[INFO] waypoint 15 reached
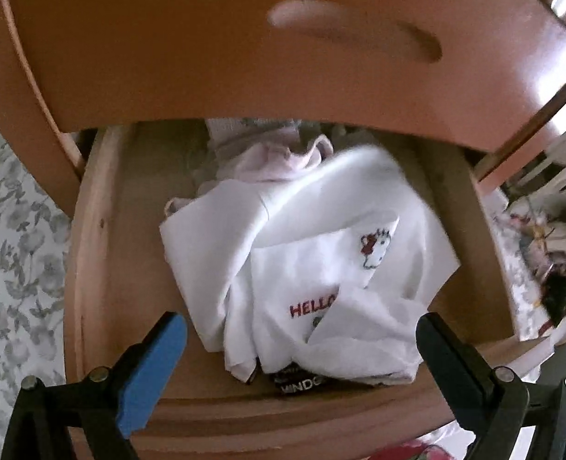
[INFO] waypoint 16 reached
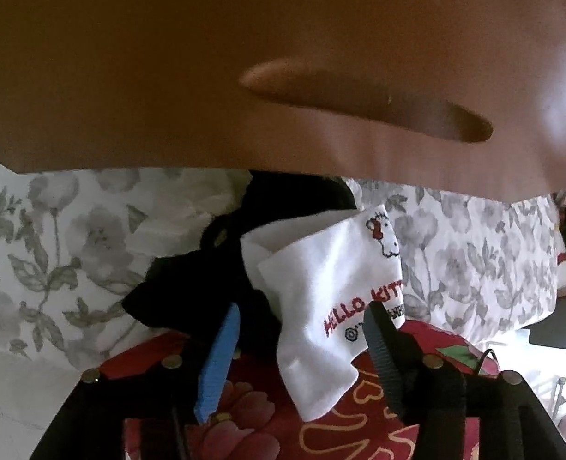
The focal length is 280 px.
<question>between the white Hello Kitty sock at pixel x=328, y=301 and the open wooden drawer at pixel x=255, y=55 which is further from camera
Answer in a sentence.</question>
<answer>It would be the white Hello Kitty sock.</answer>
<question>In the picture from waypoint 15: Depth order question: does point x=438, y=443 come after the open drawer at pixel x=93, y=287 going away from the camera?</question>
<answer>yes</answer>
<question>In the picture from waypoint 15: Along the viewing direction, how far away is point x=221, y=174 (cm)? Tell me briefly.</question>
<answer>Depth: 20.7cm.</answer>
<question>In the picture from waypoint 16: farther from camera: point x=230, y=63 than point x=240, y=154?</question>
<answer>no</answer>
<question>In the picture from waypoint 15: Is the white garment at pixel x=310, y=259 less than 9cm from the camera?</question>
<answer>no</answer>
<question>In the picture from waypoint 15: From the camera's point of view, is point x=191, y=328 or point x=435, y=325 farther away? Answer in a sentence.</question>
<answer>It's point x=191, y=328.</answer>
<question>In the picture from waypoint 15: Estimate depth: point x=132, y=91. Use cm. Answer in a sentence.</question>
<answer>I'd say 13.2cm.</answer>
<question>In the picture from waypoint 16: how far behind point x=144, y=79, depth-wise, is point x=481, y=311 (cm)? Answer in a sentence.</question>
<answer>Point x=481, y=311 is 24.7cm farther back.</answer>
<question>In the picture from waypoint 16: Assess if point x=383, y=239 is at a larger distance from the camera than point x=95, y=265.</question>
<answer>no</answer>
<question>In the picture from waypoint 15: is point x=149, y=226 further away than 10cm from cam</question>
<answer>yes</answer>
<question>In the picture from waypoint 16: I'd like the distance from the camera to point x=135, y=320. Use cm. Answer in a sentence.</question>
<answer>I'd estimate 22.0cm.</answer>
